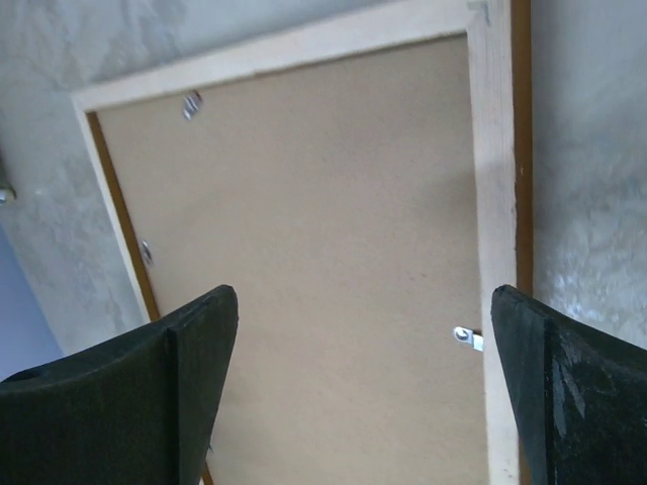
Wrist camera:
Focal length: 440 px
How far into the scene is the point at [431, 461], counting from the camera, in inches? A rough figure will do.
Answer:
10 in
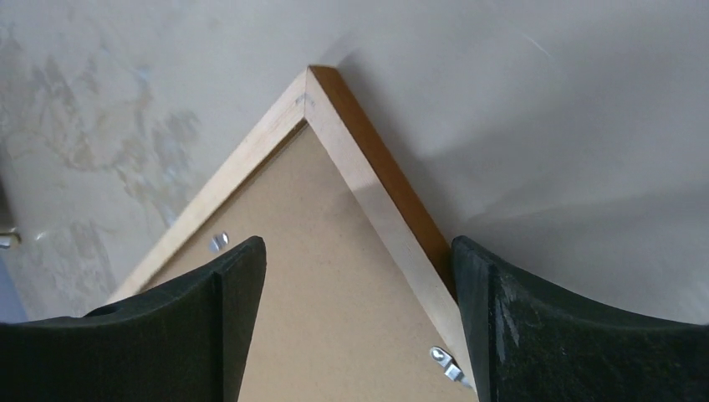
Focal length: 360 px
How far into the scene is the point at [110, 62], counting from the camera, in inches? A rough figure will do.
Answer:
10 in
